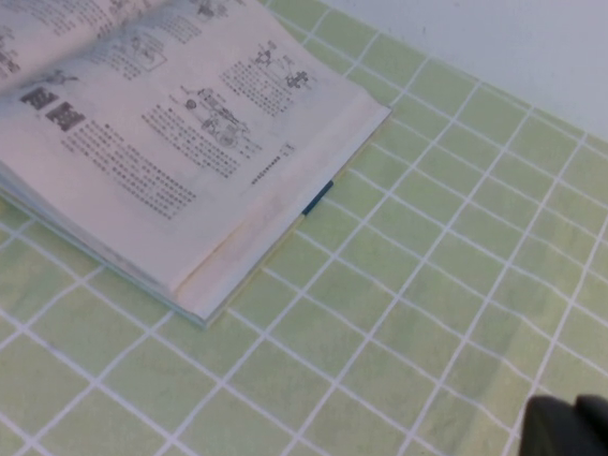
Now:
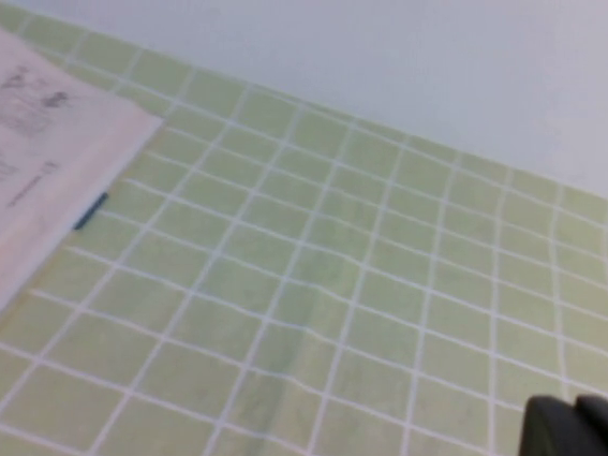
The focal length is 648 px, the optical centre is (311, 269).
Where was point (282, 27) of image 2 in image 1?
[530, 30]
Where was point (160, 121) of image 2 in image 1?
[387, 112]
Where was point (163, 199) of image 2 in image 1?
[382, 194]
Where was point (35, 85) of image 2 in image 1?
[281, 62]
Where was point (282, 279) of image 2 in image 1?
[485, 300]
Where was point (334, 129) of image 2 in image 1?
[558, 142]
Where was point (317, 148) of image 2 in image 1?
[539, 161]
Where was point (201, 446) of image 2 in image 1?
[391, 454]
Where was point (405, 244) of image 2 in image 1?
out of view
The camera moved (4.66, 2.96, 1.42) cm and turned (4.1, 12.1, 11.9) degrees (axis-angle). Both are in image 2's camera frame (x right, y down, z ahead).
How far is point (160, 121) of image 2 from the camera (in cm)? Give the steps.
Same point in image 1: (387, 112)
Lens distortion: small
With the camera's turn undone = (387, 112) rotated by (-4.1, -12.1, -11.9) degrees = (222, 162)
Shift in x = 222 - 160 = 62 px
Pixels from centre = 222 - 311 = -89 px
Depth = (focal length · move right - pixels from centre · move ahead) / shift = (648 · 4.66 - (-89) · 1.42) / 62 = (3019.68 - (-126.38)) / 62 = 3146.06 / 62 = 50.7 cm
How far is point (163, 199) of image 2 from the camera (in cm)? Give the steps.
Same point in image 1: (382, 194)
Lens distortion: small
With the camera's turn undone = (382, 194) rotated by (-4.1, -12.1, -11.9) degrees = (233, 242)
Shift in x = 233 - 163 = 70 px
Pixels from centre = 233 - 311 = -78 px
Depth = (focal length · move right - pixels from centre · move ahead) / shift = (648 · 4.66 - (-78) · 1.42) / 70 = (3019.68 - (-110.76)) / 70 = 3130.44 / 70 = 44.7 cm
